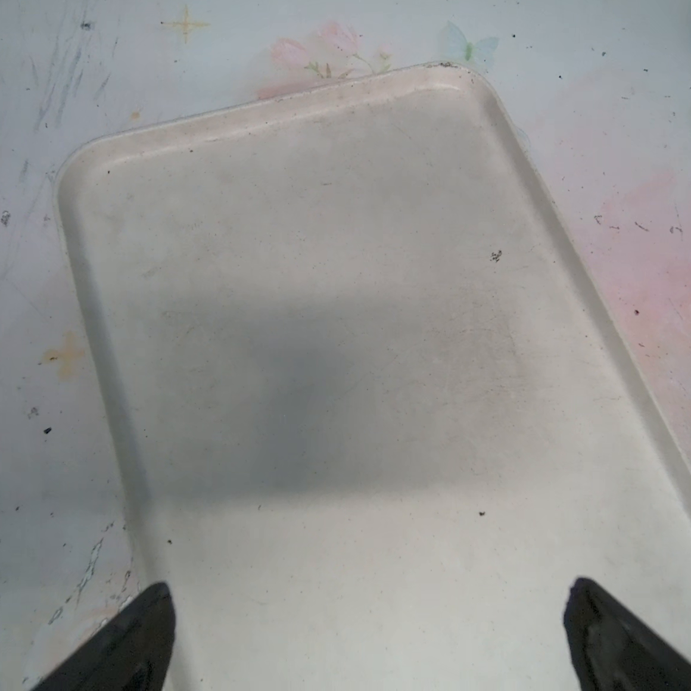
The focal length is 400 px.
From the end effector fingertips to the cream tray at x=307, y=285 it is 6.4 in.
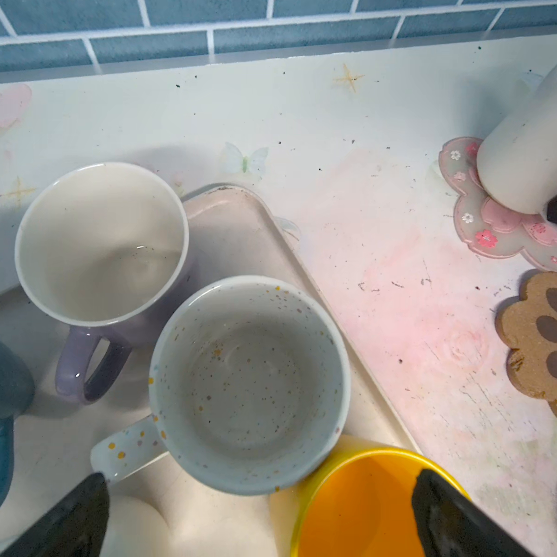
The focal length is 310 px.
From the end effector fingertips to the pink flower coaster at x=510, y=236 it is 12.1 in.
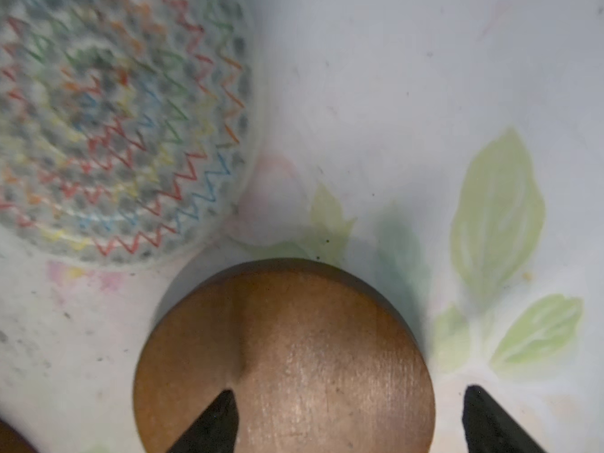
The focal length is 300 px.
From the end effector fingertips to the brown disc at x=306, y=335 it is 0.9 in.
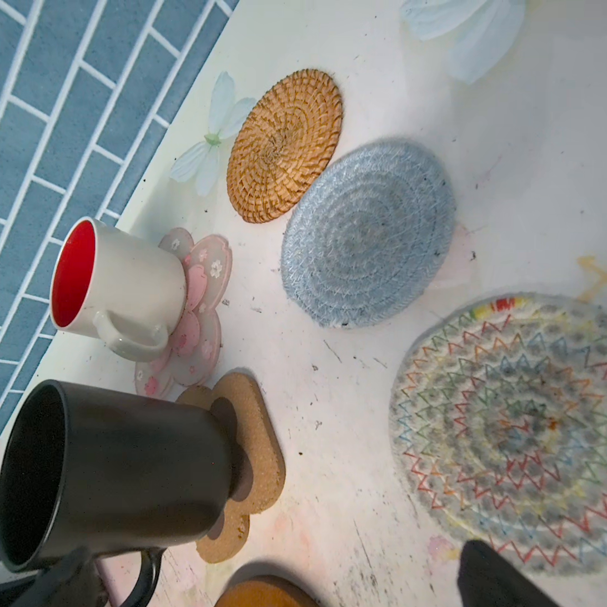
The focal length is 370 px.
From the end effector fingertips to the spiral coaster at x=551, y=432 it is 4.8 in.
